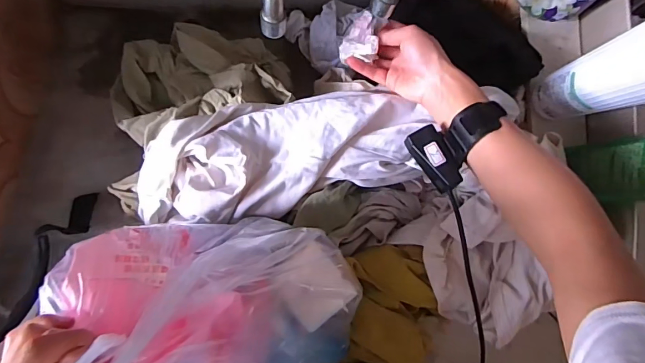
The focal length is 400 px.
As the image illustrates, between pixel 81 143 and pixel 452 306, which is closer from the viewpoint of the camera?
pixel 452 306

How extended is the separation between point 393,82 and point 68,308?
1.293 ft

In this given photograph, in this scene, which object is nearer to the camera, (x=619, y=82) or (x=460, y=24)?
(x=619, y=82)

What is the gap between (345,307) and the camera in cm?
39.1

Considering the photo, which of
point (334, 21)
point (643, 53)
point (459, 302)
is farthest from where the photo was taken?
point (334, 21)

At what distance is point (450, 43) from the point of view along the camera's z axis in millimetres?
555

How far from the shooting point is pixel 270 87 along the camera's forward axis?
1.794 ft

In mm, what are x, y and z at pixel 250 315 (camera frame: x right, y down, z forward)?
(-59, 111, 333)

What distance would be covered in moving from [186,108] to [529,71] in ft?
1.439

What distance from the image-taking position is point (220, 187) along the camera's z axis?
0.463 m

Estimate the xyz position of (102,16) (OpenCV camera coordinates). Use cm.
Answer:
(-36.1, -27.1, 66.5)

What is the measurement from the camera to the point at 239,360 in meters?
0.333

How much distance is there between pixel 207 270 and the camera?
26.5 cm

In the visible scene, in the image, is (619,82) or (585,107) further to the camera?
(585,107)

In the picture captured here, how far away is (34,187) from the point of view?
549mm

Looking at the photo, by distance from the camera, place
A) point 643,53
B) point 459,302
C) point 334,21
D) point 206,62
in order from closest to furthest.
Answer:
point 643,53 < point 459,302 < point 206,62 < point 334,21

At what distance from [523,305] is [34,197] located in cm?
62.6

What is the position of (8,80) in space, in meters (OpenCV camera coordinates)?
(-0.419, -0.135, 0.539)

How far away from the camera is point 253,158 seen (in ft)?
1.550

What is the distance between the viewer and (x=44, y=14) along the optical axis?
1.984ft

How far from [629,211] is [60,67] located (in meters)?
0.822

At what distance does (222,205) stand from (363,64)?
9.33 inches

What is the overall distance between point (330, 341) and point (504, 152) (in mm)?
261
